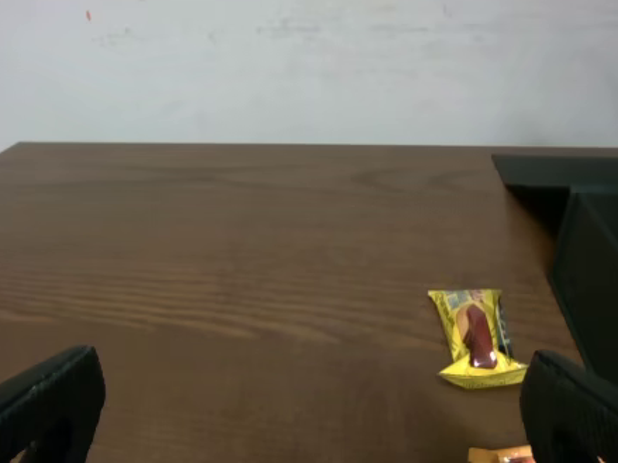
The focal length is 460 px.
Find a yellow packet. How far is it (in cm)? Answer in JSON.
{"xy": [484, 366], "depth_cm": 26.9}
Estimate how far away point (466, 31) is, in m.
0.574
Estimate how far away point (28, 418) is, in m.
0.072
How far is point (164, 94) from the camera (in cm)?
67.0
